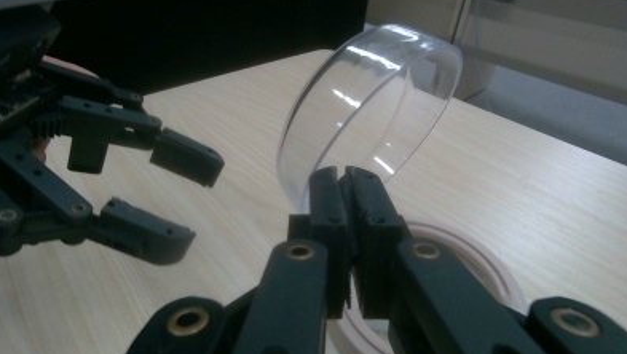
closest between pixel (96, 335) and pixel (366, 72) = pixel (366, 72)
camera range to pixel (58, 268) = 9.4 in
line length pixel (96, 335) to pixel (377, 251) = 8.3 in
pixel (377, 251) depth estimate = 3.0 in
